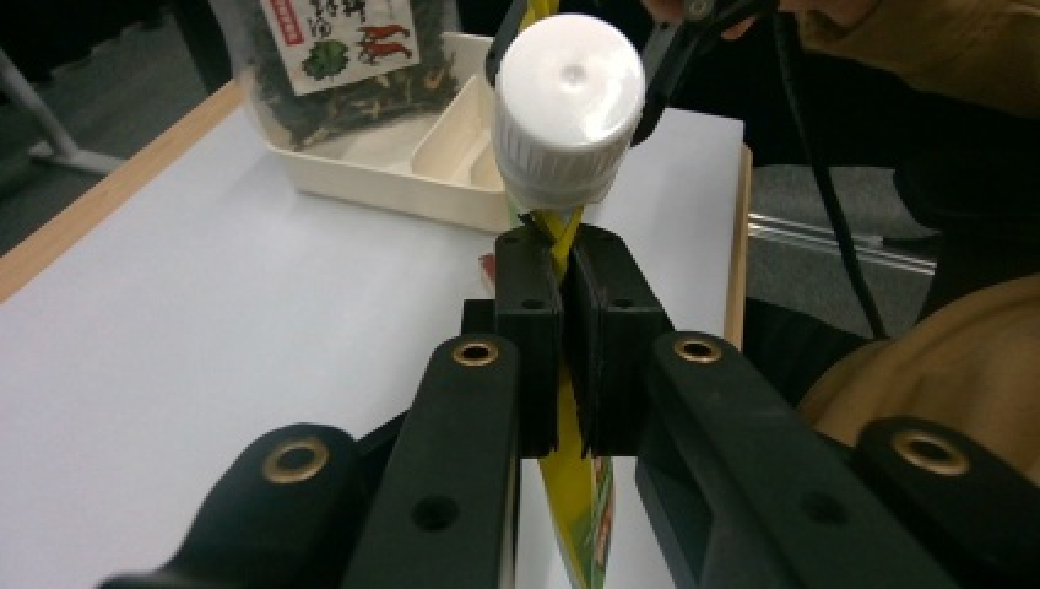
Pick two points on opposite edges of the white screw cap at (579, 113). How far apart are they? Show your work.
True span ≈ 2.4 cm
Edges: (497, 109), (639, 116)
Span in the image = √((639 − 497)² + (116 − 109)²) = 142 px
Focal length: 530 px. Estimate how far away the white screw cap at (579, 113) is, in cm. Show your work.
Distance from the camera = focal length × true span / span in the image = 530 × 2.4 / 142 = 9.0 cm
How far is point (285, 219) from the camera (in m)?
0.442
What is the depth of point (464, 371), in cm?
7.4
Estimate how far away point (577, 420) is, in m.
0.107
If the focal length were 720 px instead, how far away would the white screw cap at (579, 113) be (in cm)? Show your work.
Distance from the camera = focal length × true span / span in the image = 720 × 2.4 / 142 = 12.2 cm
